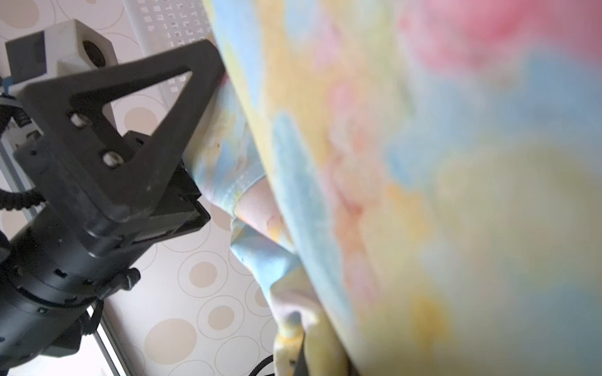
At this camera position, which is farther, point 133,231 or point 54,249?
point 54,249

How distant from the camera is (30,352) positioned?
19.4cm

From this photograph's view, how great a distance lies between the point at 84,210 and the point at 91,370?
30.05 inches

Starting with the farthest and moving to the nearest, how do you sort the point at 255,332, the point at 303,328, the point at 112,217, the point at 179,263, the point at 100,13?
1. the point at 255,332
2. the point at 179,263
3. the point at 100,13
4. the point at 112,217
5. the point at 303,328

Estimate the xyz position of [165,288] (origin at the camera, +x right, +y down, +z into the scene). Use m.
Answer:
(-0.293, 0.204, 0.702)

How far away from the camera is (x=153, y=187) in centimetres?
13.2

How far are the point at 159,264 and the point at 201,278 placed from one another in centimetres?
9.3

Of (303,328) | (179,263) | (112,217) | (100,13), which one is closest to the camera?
(303,328)

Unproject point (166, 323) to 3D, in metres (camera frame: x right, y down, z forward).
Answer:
(-0.295, 0.279, 0.717)

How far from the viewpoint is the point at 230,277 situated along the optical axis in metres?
0.730

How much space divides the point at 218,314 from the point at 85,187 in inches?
26.87

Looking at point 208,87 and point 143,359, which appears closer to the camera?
point 208,87

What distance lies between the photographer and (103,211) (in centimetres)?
12.5

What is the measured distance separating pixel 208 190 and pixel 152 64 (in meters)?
0.058

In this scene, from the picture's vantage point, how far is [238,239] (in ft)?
0.373

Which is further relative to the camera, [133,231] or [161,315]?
[161,315]

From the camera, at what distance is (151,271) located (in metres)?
0.689

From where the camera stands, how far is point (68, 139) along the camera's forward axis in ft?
0.416

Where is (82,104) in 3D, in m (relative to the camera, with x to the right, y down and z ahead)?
(-0.092, -0.034, 0.135)

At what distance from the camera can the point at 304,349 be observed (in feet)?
0.268

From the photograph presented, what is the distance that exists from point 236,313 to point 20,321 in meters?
0.610

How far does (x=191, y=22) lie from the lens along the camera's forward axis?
1.303ft

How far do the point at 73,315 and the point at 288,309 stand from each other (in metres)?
0.169
